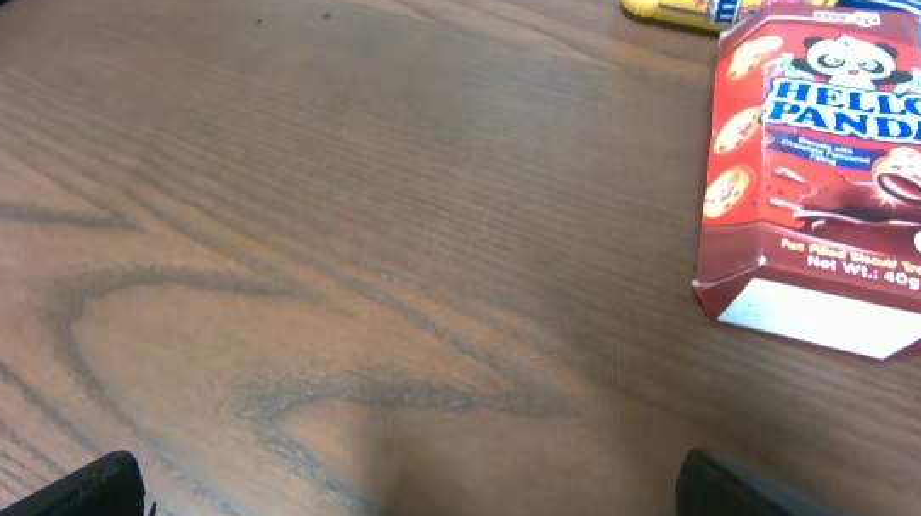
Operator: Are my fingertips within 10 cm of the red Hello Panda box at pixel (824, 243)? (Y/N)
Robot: N.
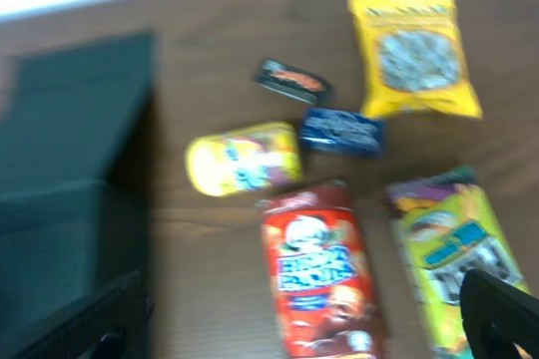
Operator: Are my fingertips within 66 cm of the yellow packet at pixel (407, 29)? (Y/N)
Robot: Y.
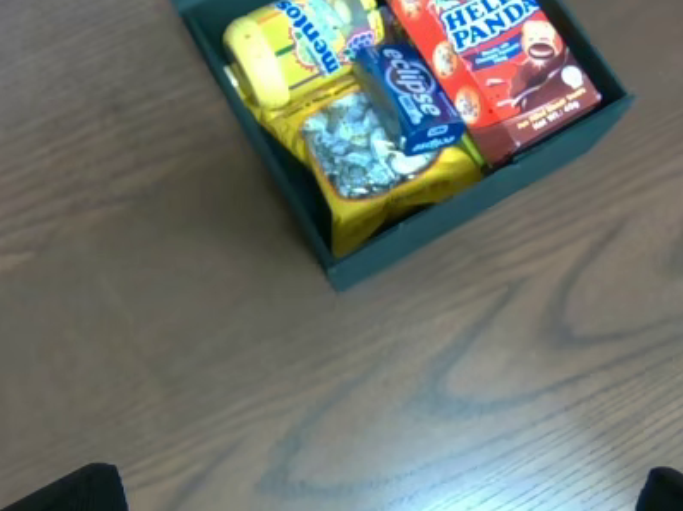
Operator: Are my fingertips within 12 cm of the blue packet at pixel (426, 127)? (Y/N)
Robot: N.
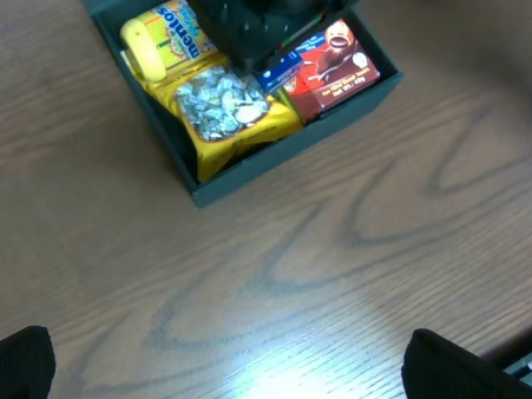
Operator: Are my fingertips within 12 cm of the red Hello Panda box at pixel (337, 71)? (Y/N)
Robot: N.
